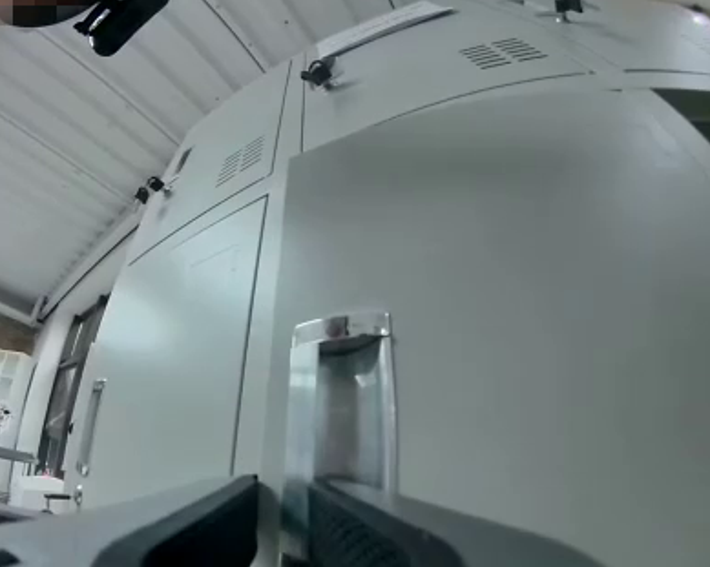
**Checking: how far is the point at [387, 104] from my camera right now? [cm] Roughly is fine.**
It's 23 centimeters away.

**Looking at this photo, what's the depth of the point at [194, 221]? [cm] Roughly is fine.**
Roughly 27 centimeters.

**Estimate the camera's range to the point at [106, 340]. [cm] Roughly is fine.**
Approximately 24 centimeters.

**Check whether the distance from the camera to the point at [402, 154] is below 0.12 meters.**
No.

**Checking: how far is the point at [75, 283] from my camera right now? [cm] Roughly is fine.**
The camera is 204 centimeters from the point at [75, 283].

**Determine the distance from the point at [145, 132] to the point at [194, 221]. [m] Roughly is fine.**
Roughly 1.80 meters.

